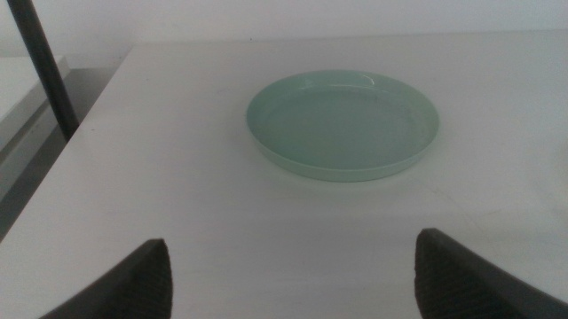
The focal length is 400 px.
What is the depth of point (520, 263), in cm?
27.0
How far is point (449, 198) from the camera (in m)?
0.325
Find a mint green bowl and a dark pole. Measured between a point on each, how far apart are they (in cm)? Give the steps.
Mint green bowl: pixel (342, 123), depth ≈ 41.5 cm
Dark pole: pixel (42, 60), depth ≈ 37.5 cm
Gap in the image plane ≈ 29.0 cm
Depth gap = 41.5 − 37.5 = 4.0 cm
Total distance = √(gap in the image plane² + depth gap²) = √(29.0² + 4.0²) = 29.3 cm
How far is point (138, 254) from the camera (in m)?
0.103
